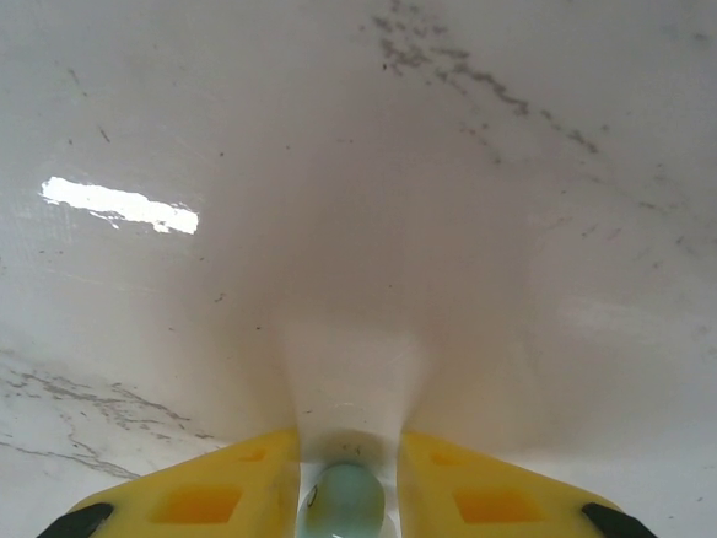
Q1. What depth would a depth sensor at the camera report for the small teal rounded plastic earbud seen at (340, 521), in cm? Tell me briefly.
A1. Roughly 8.9 cm.

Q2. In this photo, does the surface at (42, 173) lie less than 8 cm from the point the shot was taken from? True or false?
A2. true

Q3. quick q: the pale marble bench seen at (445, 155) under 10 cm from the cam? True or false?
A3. true

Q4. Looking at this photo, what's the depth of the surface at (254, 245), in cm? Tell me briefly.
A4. The surface at (254, 245) sits about 6.7 cm away.

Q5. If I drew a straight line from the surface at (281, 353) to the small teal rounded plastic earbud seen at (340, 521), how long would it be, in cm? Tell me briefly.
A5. About 3.5 cm, straight-line.

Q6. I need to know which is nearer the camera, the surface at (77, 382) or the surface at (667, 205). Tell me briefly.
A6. The surface at (667, 205) is the nearer one.

